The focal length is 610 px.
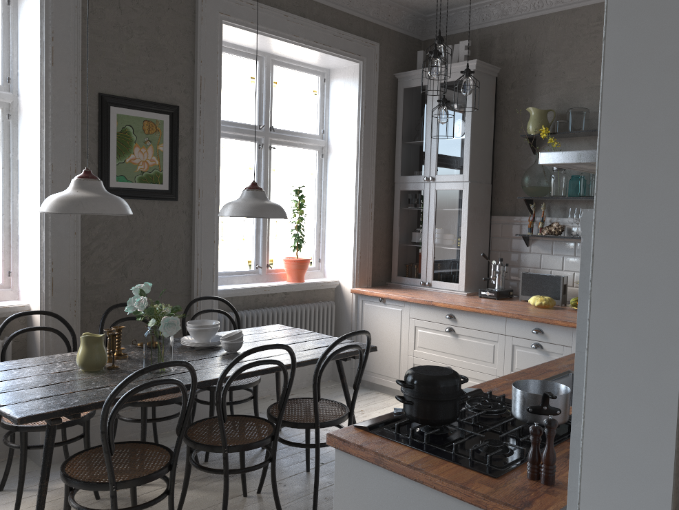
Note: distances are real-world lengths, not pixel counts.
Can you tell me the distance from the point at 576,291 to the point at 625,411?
3771 mm

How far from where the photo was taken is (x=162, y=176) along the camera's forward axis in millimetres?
3990

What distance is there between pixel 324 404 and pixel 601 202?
249 centimetres

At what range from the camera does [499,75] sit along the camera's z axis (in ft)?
16.9

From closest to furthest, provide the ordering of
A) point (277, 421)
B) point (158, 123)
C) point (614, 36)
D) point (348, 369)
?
point (614, 36) < point (277, 421) < point (158, 123) < point (348, 369)

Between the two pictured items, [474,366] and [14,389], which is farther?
[474,366]

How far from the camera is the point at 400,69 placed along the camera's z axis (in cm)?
553

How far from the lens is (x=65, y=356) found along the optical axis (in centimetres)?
314

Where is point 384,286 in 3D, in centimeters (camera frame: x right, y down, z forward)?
(41, 28, 545)

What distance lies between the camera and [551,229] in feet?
15.3

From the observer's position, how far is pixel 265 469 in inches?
128

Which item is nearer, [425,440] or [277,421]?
[425,440]

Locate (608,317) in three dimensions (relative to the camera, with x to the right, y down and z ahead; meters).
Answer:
(0.51, 0.12, 1.14)

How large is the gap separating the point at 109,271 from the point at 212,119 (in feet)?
4.00

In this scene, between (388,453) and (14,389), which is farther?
(14,389)

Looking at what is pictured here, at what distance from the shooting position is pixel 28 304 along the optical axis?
144 inches

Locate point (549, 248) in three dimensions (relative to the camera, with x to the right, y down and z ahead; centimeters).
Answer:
(168, -5, 481)

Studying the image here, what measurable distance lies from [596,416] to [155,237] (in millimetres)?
3326

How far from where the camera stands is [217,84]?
4.20 meters

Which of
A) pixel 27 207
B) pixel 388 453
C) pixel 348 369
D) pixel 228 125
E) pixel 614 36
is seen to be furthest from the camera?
pixel 348 369

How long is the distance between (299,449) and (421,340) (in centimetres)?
138

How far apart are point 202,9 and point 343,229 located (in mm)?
2112

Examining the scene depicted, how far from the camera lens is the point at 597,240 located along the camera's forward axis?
1.15 metres
